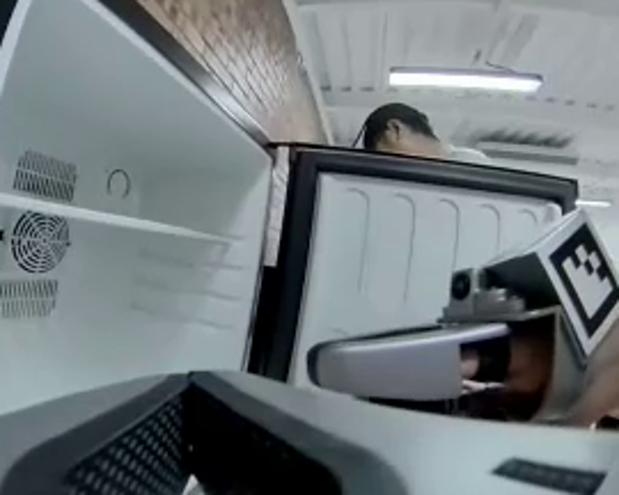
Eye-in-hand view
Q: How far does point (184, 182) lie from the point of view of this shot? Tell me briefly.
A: Point (184, 182) has a depth from the camera of 47.5 cm.
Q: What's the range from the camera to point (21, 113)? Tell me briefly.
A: Point (21, 113) appears at a camera distance of 23.5 cm.
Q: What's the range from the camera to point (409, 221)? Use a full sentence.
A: From the look of it, point (409, 221) is 45.3 cm from the camera.
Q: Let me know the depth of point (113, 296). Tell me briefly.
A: In camera coordinates, point (113, 296) has a depth of 45.2 cm.
